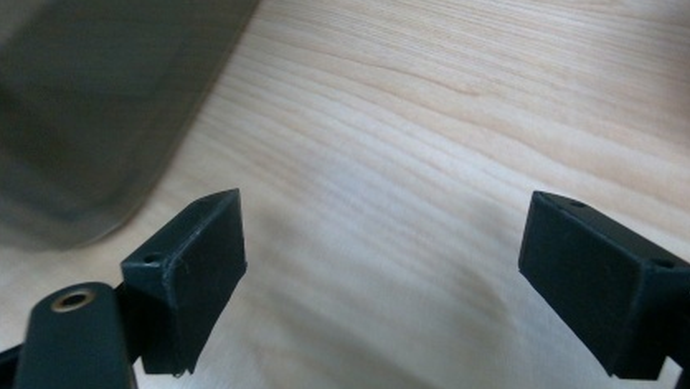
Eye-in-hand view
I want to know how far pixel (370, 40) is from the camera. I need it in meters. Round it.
Maybe 0.18 m.
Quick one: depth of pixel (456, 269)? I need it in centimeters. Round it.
Close to 12 cm.
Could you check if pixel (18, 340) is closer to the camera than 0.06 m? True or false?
False
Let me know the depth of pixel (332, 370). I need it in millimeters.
Pixel (332, 370) sits about 103 mm away.
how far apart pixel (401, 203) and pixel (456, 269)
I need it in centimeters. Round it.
Approximately 3 cm.
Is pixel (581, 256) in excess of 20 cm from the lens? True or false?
False
